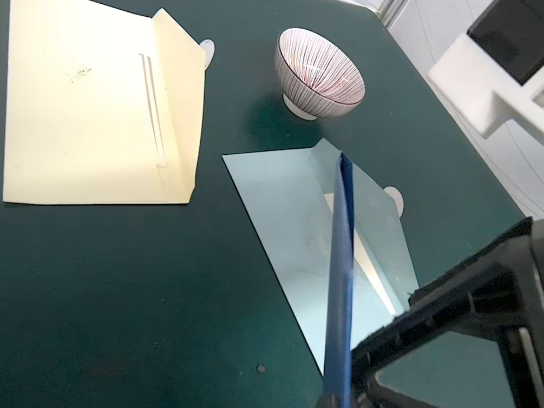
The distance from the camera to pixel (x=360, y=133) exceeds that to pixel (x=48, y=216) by 20.5 centimetres.
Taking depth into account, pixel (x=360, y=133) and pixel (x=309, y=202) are 16.0 centimetres apart.
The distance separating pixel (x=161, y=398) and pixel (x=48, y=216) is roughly 13.0 centimetres.
